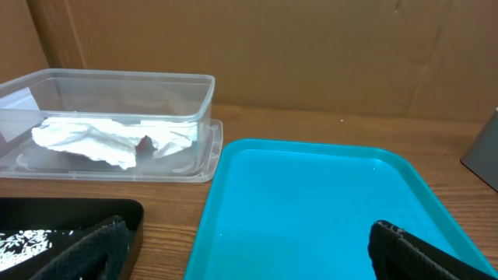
**Which way to the large teal serving tray @ [296, 190] from the tool tip, left or right?**
Right

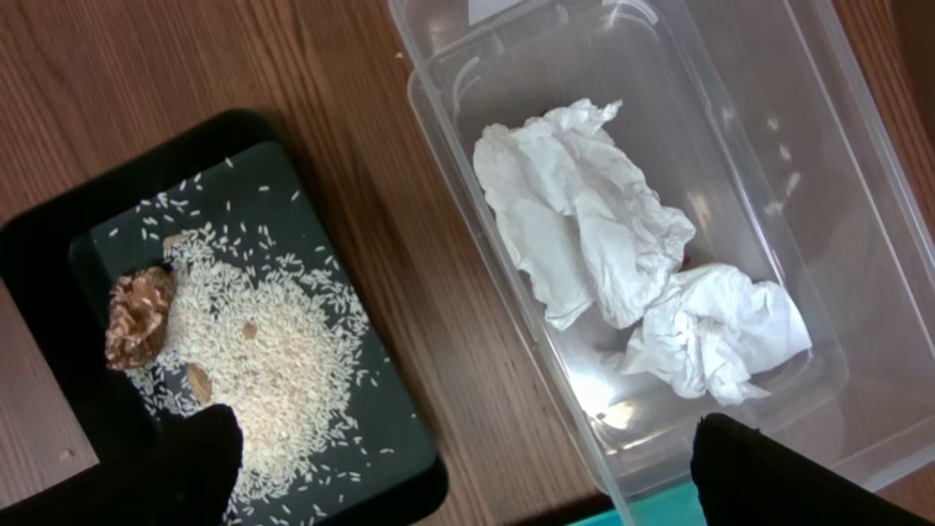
**Which way to the black tray @ [63, 257] from the tool tip, left or right?**
Left

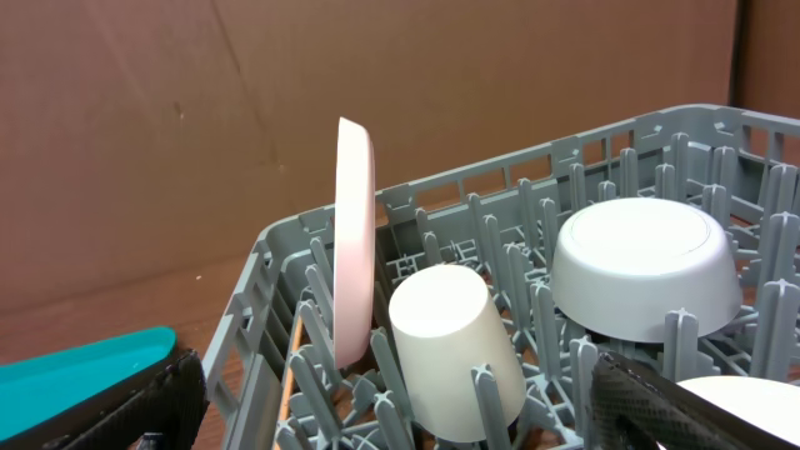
**Which way to the plate @ [354, 219] from the tool tip, left or right?**
Left

